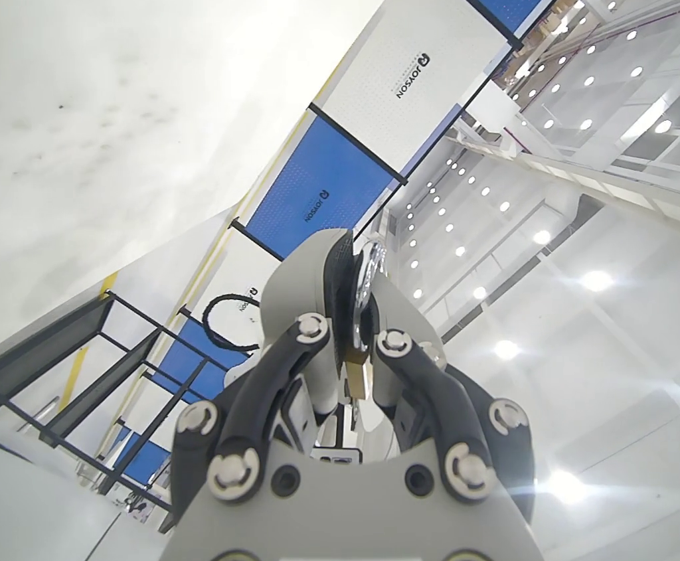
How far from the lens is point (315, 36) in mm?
330

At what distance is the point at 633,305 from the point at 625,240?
1.028 meters

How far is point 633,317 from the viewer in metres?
3.699

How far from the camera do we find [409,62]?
7.510 ft

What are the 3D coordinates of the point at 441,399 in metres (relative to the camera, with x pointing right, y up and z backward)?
(0.024, -0.029, -0.076)

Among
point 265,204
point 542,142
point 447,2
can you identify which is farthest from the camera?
point 542,142

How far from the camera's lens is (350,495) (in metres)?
0.060

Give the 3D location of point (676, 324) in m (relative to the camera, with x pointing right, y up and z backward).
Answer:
(3.920, -0.542, -3.279)

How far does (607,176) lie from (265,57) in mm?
5706

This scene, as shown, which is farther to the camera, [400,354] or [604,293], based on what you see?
[604,293]

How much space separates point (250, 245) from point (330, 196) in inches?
46.62

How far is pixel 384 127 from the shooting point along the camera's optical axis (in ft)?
8.383

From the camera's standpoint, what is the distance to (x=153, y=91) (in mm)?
194

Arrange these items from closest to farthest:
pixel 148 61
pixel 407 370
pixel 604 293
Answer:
pixel 407 370 < pixel 148 61 < pixel 604 293

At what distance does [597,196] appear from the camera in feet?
15.225

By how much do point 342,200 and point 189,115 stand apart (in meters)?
2.798

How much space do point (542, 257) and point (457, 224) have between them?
2.556 m

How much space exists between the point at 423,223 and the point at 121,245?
338.82 inches

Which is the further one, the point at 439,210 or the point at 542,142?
the point at 439,210

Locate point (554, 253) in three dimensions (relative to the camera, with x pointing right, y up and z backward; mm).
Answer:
(3612, 438, -5048)

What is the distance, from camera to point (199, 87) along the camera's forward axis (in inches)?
9.09

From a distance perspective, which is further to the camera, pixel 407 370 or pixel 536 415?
pixel 536 415

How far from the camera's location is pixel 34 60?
11.9cm
